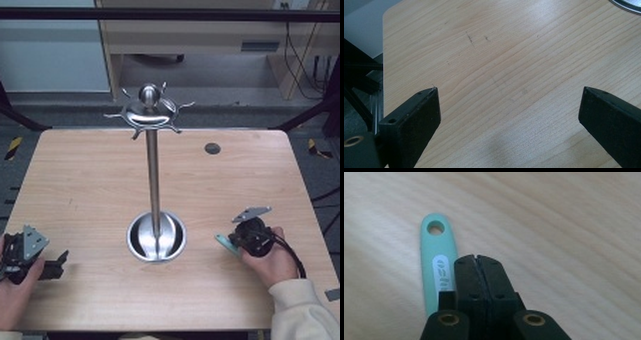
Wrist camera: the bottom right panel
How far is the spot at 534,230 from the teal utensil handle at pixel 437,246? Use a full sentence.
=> distance from the spot at 534,230 to the teal utensil handle at pixel 437,246 is roughly 5.1 centimetres
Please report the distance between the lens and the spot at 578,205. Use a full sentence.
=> In this image, the depth of the spot at 578,205 is roughly 14.5 centimetres.
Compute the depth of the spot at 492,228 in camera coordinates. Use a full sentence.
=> The estimated depth of the spot at 492,228 from the camera is 13.2 centimetres.
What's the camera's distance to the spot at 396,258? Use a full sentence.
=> By my estimate, the spot at 396,258 is 11.9 centimetres from the camera.
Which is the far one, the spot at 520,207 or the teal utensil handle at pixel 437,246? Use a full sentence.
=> Of the spot at 520,207 and the teal utensil handle at pixel 437,246, the one sitting further away is the spot at 520,207.
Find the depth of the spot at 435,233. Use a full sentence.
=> The spot at 435,233 sits 12.8 centimetres from the camera.
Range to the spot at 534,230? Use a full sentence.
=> The depth of the spot at 534,230 is 13.6 centimetres.
